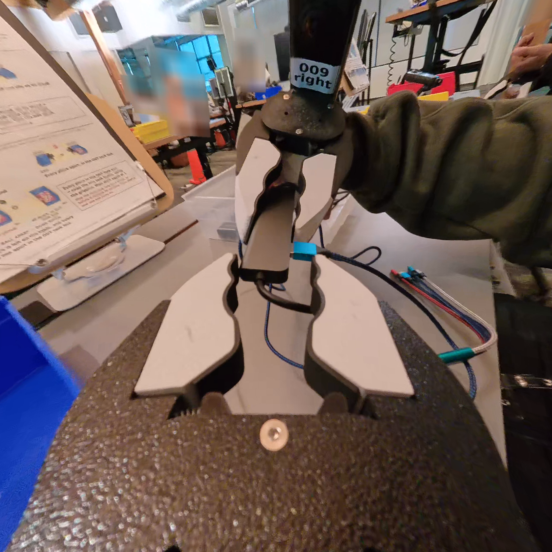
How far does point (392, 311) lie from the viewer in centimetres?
8.6

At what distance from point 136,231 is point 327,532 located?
0.72m

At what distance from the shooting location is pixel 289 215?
17.9cm

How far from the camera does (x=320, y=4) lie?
0.464 feet

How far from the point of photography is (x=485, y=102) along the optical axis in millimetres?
217

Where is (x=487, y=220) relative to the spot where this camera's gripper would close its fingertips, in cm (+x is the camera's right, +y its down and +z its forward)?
(22.6, -4.9, 10.4)

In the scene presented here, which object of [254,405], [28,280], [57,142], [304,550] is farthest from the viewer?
[57,142]

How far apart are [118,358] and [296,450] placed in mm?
57

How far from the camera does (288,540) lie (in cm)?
3.7

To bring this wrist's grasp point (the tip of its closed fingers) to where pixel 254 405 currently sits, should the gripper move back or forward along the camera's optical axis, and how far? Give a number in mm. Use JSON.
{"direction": "forward", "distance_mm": 85}

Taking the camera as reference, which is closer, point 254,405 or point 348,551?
point 348,551

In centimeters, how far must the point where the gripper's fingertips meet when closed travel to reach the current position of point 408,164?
19.8

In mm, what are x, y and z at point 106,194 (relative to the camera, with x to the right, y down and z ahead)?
(-293, -141, 400)

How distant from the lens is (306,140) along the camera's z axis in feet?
0.65

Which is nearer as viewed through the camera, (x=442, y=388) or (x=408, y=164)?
(x=442, y=388)

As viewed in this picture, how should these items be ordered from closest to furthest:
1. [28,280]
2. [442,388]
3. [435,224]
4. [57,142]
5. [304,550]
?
[304,550] → [442,388] → [435,224] → [28,280] → [57,142]

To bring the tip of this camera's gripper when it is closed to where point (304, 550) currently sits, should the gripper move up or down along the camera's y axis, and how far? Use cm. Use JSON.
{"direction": "down", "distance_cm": 5.3}

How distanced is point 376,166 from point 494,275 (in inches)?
23.18

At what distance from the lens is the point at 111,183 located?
0.41 m

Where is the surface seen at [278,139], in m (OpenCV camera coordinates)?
(0.002, -0.117, 0.198)

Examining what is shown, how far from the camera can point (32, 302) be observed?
449 millimetres

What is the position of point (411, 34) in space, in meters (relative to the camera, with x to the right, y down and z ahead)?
(1.324, -2.365, 2.266)

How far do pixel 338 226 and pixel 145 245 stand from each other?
0.44 metres

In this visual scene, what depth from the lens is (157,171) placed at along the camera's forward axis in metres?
0.47

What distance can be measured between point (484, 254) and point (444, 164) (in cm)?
17.3

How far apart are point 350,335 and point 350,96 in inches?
54.40

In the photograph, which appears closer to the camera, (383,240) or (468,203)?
(468,203)
